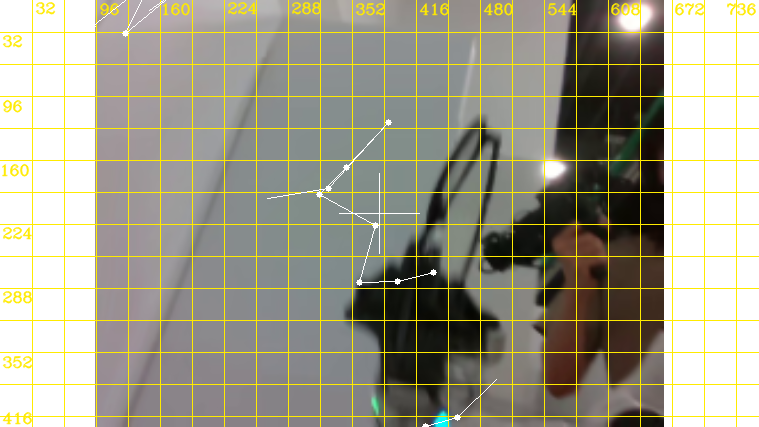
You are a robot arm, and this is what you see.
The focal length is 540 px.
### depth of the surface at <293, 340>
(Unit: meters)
0.795

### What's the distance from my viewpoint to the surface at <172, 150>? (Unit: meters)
0.755

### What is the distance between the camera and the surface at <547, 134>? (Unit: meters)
1.997

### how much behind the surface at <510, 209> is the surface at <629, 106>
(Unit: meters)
2.330

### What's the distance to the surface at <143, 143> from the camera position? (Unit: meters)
0.687

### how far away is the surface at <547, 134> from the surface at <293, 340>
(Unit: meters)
1.499

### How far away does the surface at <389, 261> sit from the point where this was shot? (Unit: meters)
0.832

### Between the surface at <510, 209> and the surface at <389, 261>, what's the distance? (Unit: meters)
1.168

